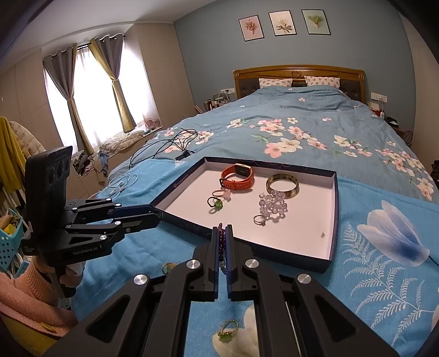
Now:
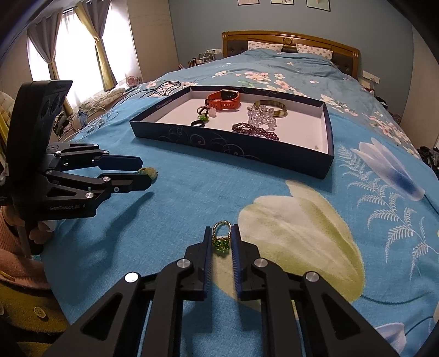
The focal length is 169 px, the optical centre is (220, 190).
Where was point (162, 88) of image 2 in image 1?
[179, 139]
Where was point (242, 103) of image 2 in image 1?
[256, 179]
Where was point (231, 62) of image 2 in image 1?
[244, 105]
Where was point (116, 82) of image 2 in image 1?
[135, 123]
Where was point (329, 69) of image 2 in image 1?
[339, 99]
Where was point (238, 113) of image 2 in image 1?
[252, 194]
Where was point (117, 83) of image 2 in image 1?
[136, 125]
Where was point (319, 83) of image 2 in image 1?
[331, 120]
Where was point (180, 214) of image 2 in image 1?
[200, 308]
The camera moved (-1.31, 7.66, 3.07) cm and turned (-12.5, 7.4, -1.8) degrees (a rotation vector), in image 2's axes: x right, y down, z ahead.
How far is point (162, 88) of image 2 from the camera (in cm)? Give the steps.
Match in image 1: (179, 139)
Lens distortion: too large to triangulate
Depth by eye ≈ 84.7 cm
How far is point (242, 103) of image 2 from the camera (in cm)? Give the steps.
Match in image 1: (256, 179)
Lens distortion: too large to triangulate
Depth by eye ≈ 30.0 cm
